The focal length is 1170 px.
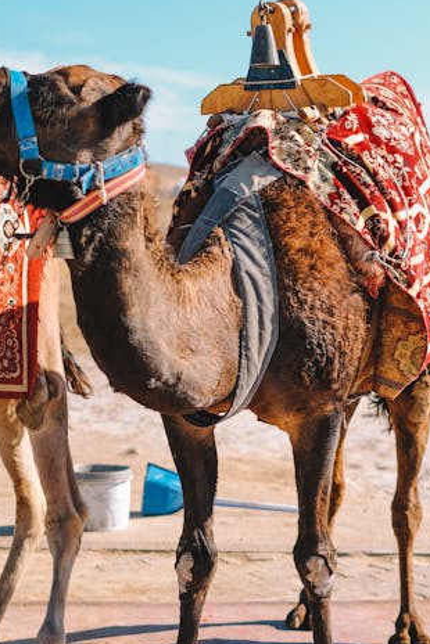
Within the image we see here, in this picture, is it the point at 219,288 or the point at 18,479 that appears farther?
the point at 18,479

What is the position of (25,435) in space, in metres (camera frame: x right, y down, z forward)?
(-0.94, 0.56, 5.84)

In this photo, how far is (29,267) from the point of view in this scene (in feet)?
16.7

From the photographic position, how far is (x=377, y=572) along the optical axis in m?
6.65

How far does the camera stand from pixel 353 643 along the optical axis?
17.8ft

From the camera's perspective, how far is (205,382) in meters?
3.82

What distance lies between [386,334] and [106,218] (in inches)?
68.6

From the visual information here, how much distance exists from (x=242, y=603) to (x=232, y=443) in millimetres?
4689

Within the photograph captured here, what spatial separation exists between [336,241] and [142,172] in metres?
1.15

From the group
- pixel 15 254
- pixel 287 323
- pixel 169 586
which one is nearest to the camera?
pixel 287 323

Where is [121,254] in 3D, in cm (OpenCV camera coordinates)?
(-28, -21, 353)

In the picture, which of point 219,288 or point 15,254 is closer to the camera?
point 219,288

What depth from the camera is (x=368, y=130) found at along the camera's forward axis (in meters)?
5.08

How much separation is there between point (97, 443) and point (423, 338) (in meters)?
6.14

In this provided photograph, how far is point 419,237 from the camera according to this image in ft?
16.4

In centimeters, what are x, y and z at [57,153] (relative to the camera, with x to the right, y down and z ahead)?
(-47, -50, 344)

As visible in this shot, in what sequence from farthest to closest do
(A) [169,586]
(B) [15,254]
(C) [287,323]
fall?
1. (A) [169,586]
2. (B) [15,254]
3. (C) [287,323]

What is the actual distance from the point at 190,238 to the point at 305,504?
1.08 meters

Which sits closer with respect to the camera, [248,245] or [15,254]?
[248,245]

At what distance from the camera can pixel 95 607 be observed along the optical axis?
5.90m

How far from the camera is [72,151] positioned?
345 cm

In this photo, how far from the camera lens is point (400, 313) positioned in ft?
15.8

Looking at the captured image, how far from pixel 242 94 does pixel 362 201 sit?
0.70 metres
